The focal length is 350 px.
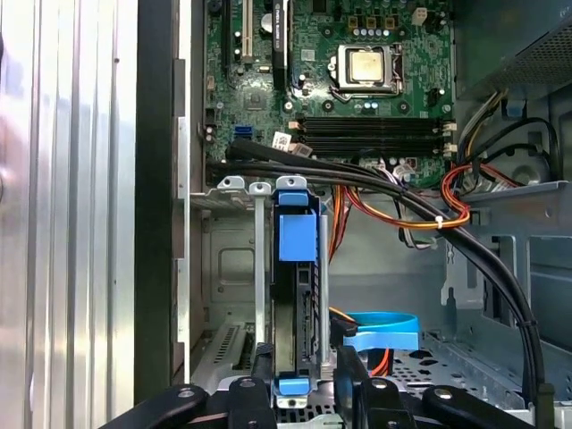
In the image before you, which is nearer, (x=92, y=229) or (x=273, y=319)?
(x=273, y=319)

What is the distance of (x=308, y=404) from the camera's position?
7.95 inches

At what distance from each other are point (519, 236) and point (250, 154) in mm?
210

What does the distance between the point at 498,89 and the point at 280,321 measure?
12.02 inches

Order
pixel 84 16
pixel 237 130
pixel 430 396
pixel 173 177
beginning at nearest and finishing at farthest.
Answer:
pixel 430 396, pixel 173 177, pixel 237 130, pixel 84 16

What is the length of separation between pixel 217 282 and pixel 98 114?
20.9 cm

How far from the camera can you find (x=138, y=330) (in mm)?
179

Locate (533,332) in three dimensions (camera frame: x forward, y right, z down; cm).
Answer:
(22.1, 15.6, 7.2)

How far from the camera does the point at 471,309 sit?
1.050 ft

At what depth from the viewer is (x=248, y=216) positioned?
353 millimetres

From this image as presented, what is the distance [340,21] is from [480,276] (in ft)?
0.905

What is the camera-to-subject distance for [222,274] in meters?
0.351

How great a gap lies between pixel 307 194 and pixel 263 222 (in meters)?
0.030

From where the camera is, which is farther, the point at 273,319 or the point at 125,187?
the point at 125,187

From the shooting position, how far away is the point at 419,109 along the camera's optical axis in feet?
1.150

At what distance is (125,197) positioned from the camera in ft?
1.160

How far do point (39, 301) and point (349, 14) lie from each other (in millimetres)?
422

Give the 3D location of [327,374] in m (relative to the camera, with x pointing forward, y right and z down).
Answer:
(0.210, 0.025, 0.093)

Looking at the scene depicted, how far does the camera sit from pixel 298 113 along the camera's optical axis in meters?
0.330

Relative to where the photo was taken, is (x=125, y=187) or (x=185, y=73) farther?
(x=125, y=187)

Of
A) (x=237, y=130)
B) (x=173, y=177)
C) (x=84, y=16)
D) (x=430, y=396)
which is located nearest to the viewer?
(x=430, y=396)

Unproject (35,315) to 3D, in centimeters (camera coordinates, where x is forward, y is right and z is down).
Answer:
(34.8, -25.0, 9.6)

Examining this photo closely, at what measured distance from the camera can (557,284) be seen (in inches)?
10.93
